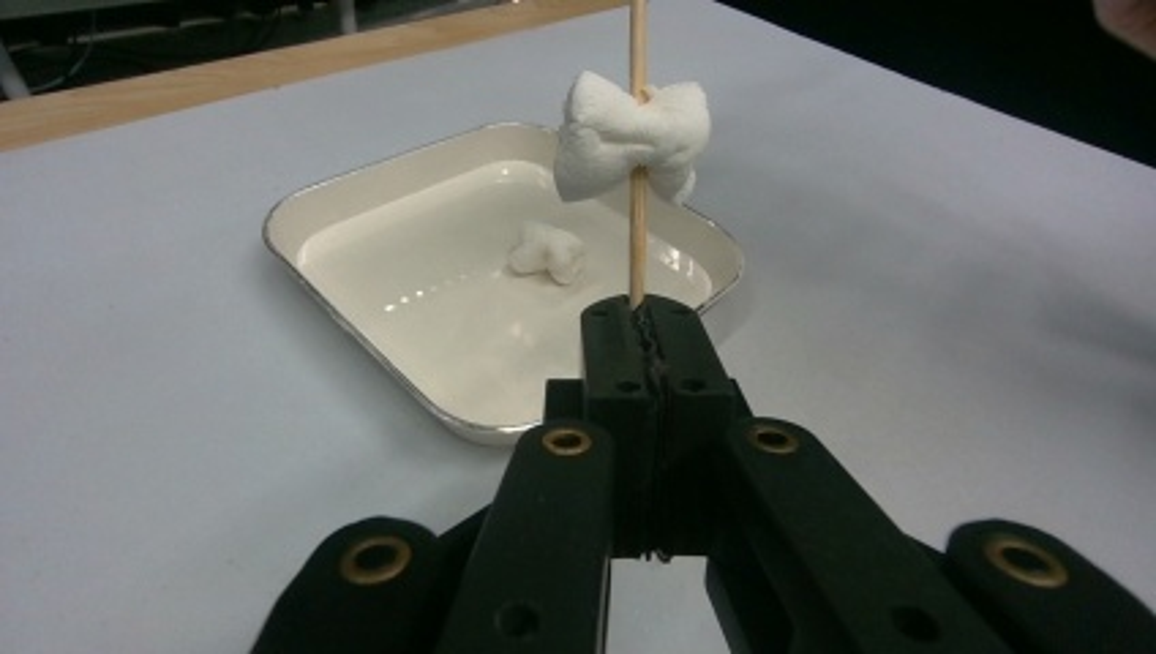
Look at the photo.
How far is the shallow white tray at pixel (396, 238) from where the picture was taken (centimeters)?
25.1 cm
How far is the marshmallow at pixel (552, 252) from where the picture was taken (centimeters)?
24.4 cm
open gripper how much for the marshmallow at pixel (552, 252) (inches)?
0.8 in
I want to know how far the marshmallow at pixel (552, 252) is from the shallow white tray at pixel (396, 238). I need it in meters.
0.067 m
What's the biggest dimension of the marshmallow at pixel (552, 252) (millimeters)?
28 mm
